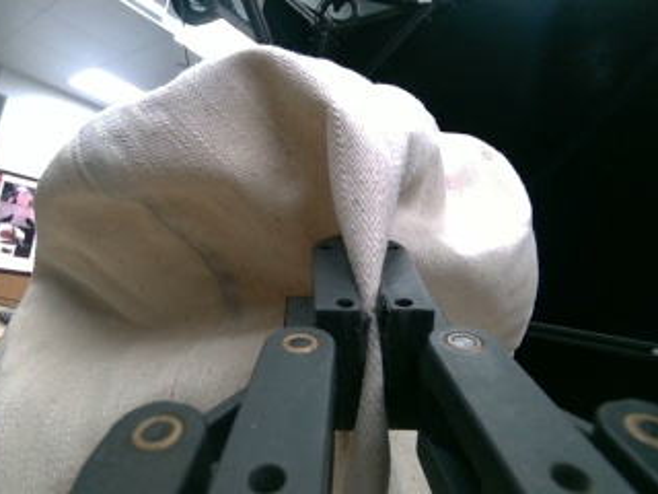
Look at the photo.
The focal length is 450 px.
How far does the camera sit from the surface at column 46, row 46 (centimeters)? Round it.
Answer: 299 cm from the camera.
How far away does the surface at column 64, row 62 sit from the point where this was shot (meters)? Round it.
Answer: Roughly 3.20 m.
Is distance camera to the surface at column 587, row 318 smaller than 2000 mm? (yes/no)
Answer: Yes
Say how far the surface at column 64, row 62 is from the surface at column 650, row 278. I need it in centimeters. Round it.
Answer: It's about 374 cm.
